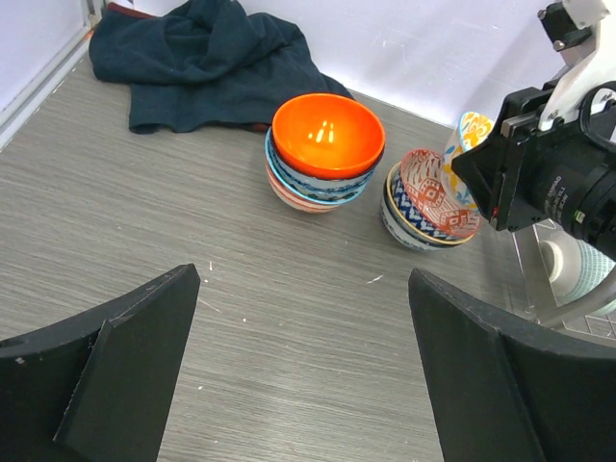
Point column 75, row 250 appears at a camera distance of 35.9 cm.
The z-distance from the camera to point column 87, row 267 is 35.4 cm.
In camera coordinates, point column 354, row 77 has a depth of 61.7 cm.
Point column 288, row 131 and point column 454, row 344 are 31.7 cm apart.
